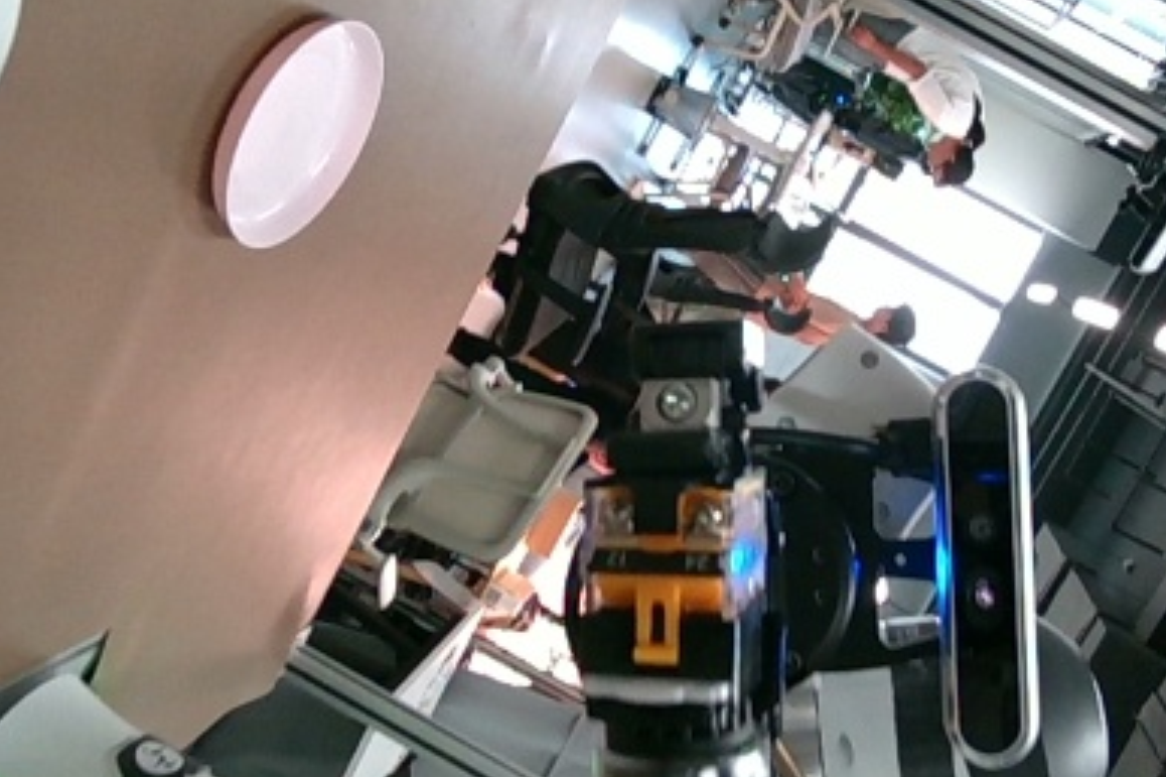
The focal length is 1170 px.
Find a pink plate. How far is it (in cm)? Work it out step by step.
Position in the image: (294, 131)
Edges: (239, 241), (348, 22)
Size in pixels = √((348 - 239)² + (241 - 22)²) = 245 px
True size ≈ 17.8 cm
Depth = focal length · true size / size in pixels = 1170 · 17.8 / 245 = 85.0 cm
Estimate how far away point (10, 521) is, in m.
0.79
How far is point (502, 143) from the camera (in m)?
1.36
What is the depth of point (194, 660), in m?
1.26
